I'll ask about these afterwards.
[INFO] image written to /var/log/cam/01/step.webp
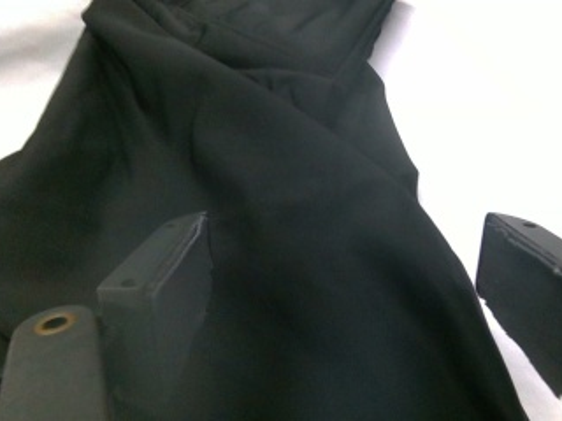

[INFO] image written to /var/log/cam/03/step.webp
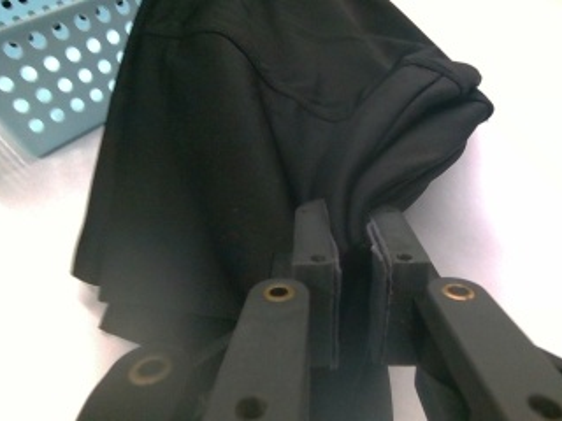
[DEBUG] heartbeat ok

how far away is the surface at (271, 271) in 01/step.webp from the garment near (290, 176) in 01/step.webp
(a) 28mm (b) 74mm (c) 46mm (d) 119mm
c

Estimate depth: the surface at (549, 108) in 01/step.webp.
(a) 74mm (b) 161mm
b

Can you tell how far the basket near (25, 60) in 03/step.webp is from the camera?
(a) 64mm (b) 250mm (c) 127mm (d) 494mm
b

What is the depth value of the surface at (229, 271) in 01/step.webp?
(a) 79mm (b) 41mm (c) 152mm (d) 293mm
c

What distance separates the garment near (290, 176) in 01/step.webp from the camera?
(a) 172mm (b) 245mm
a

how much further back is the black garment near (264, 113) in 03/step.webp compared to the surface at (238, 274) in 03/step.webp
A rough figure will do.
22mm.

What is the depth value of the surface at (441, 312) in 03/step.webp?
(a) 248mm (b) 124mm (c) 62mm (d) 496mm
c

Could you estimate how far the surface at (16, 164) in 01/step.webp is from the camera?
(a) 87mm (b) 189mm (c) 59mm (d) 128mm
b

